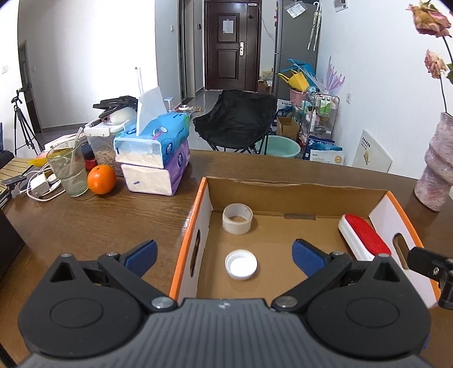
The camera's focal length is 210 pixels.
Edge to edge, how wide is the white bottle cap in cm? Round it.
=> 4 centimetres
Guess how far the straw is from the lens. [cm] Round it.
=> 35 centimetres
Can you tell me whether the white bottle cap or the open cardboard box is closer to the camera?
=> the white bottle cap
